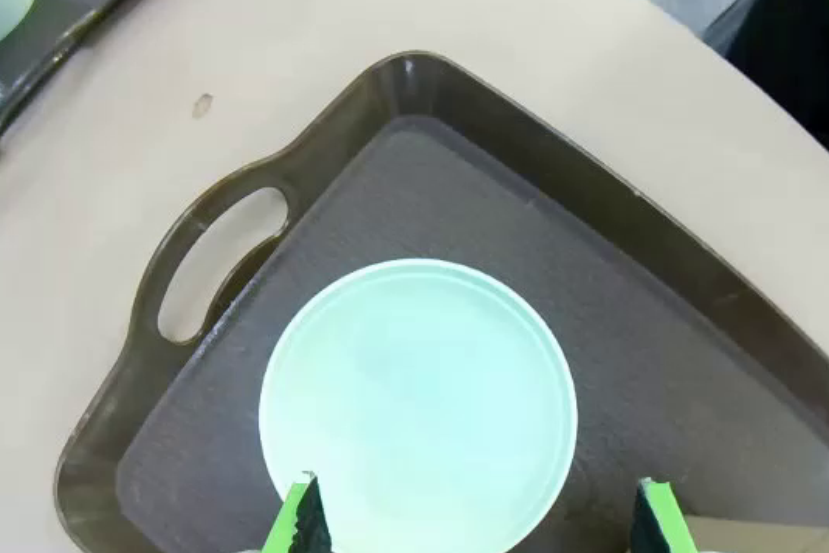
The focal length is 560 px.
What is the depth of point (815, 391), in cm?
26.6
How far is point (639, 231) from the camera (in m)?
0.260
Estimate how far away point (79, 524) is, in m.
0.195
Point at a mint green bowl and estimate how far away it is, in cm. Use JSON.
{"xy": [419, 388], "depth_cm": 20.0}
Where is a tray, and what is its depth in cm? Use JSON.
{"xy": [704, 392], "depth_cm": 26.5}
